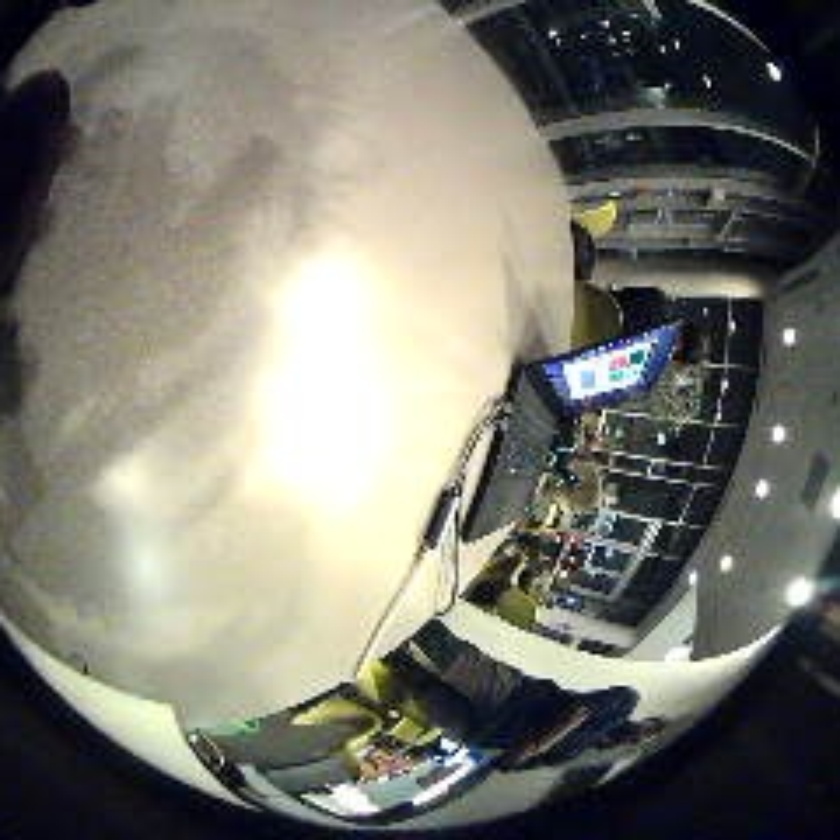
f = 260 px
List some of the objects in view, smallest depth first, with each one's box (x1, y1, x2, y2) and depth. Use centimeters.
black cable: [434, 396, 511, 616]; 31.1 cm
yellow chair: [570, 200, 620, 238]; 144.5 cm

